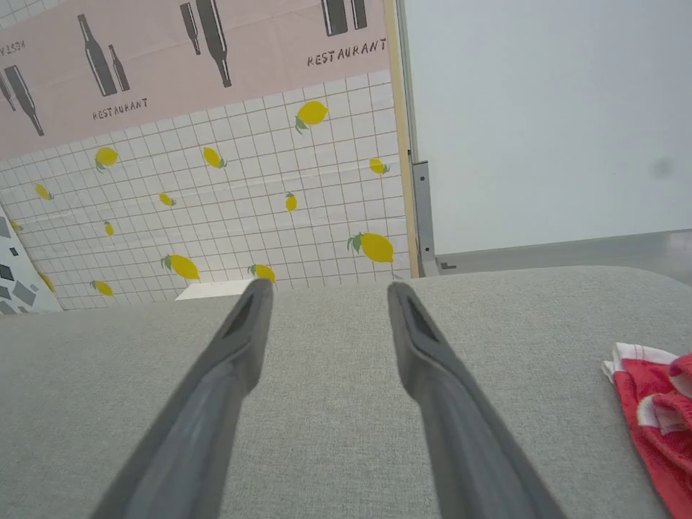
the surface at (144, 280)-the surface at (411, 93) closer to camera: the surface at (411, 93)
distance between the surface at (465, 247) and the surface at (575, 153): 33.6cm
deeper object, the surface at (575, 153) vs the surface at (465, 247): the surface at (465, 247)
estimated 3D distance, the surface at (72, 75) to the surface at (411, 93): 79.7cm
